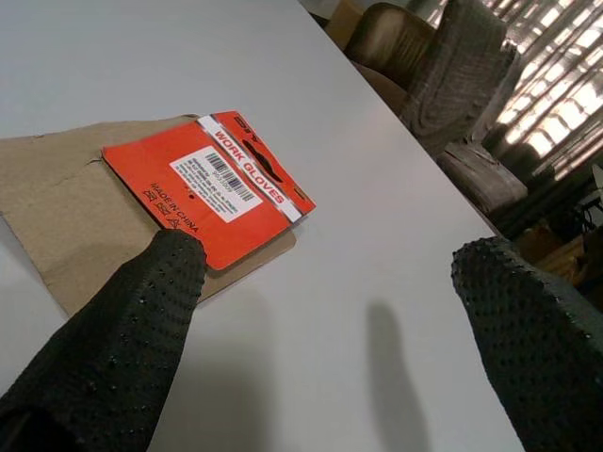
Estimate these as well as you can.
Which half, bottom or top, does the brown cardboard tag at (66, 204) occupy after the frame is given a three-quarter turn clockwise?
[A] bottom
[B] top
A
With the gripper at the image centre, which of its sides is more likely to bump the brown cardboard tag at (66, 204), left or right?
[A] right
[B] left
B
